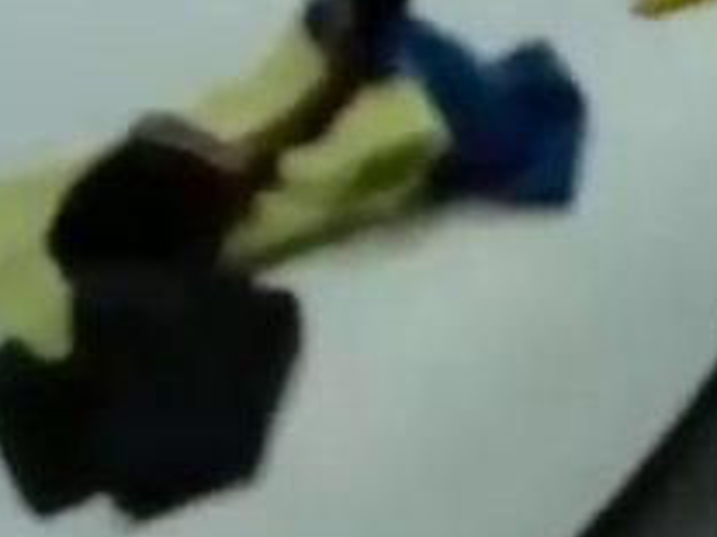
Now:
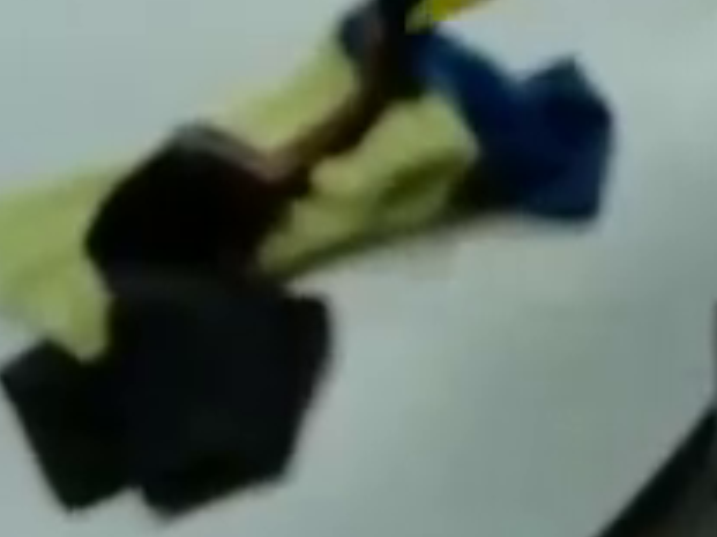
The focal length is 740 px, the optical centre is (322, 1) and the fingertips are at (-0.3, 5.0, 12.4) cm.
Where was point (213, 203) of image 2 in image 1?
[175, 198]
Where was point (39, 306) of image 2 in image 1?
[3, 305]
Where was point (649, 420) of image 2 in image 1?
[630, 415]
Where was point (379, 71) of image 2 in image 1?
[346, 57]
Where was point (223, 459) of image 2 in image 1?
[193, 460]
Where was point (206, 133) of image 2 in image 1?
[166, 125]
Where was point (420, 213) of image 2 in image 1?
[392, 202]
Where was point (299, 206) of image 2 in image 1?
[265, 197]
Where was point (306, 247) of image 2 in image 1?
[274, 239]
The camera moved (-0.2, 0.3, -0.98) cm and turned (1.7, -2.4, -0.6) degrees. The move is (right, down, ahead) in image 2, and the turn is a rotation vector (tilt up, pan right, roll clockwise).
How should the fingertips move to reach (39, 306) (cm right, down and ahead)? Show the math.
Match in image 1: (3, 305)
Lens distortion: too large to triangulate
Estimated depth ≈ 30.6 cm
Right of the camera ≈ -13.2 cm
Down from the camera ≈ 14.3 cm
Offset = (right, down, depth) − fingertips = (-13.2, 14.3, 30.6) − (-0.3, 5.0, 12.4) = (-12.9, 9.3, 18.2) cm
Between the fingers? no
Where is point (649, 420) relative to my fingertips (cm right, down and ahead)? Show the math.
Match in image 1: (630, 415)
Lens distortion: too large to triangulate
Estimated depth ≈ 25.1 cm
Right of the camera ≈ 13.7 cm
Down from the camera ≈ 17.6 cm
Offset = (right, down, depth) − fingertips = (13.7, 17.6, 25.1) − (-0.3, 5.0, 12.4) = (14.0, 12.6, 12.7) cm
Between the fingers? no
